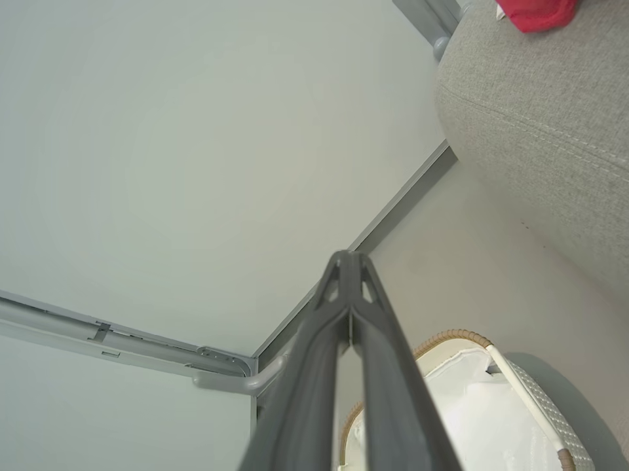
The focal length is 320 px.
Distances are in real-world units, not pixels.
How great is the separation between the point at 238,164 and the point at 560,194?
22.52 inches

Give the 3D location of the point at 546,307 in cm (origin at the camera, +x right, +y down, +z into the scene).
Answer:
(34.2, 10.8, 44.7)

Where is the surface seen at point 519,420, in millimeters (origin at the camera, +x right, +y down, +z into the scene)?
(251, 229, 371)

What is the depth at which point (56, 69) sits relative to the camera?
0.53 m

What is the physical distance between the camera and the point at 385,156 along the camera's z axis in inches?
27.24

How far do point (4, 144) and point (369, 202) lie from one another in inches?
27.77

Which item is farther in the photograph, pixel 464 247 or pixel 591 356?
pixel 464 247

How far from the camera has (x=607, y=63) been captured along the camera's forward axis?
0.17m

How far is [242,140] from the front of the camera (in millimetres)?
641

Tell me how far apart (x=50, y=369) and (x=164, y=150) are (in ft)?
1.65

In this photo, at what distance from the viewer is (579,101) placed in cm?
18.3

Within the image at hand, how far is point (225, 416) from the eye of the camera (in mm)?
812

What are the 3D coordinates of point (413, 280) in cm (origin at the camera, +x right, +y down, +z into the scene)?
(21.8, 10.1, 69.3)

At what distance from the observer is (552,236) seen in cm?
27.4

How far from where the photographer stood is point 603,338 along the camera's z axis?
1.231ft

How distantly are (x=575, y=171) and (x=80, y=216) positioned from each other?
2.659 feet

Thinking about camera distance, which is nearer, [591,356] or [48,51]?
[591,356]

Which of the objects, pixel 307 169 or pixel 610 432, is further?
pixel 307 169

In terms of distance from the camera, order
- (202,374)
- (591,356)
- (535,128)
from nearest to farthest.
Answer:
(535,128) → (591,356) → (202,374)

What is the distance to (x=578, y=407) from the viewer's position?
369 millimetres

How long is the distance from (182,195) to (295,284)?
0.36 m

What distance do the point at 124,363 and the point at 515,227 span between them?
882 millimetres

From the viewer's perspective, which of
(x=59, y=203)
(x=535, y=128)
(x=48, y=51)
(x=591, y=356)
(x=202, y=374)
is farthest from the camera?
(x=202, y=374)
